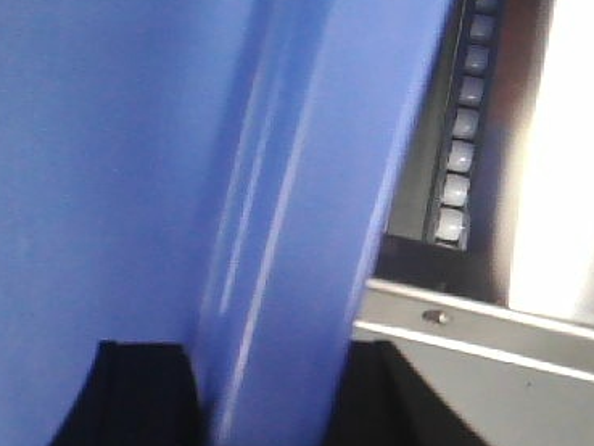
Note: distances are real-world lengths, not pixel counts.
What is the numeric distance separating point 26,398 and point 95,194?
0.04m

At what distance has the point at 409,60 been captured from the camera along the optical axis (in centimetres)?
9.3

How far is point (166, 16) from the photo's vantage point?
0.464 ft

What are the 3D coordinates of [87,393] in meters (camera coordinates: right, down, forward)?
(-0.025, 0.020, 0.095)

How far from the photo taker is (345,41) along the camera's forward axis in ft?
0.30

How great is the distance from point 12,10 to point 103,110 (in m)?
0.02

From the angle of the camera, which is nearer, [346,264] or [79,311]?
[346,264]

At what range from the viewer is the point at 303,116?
0.09 m

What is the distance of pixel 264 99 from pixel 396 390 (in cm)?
6.3

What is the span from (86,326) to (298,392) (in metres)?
0.07

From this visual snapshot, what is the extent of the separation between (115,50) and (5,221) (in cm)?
3.7

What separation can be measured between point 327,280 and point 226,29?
0.07 m

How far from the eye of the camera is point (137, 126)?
0.465 feet

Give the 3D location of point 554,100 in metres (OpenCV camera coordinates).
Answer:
(0.073, -0.035, 0.232)

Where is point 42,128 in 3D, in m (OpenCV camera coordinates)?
(-0.046, -0.017, 0.139)

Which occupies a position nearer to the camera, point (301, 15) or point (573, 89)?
point (301, 15)

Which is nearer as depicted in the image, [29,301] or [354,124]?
[354,124]

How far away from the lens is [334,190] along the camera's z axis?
3.72 inches

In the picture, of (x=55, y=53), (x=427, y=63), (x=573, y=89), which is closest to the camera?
(x=427, y=63)

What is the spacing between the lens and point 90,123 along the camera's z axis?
140 mm

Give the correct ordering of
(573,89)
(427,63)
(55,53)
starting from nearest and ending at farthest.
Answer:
1. (427,63)
2. (55,53)
3. (573,89)

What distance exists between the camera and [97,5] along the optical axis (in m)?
0.14

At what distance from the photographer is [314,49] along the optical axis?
0.307 feet
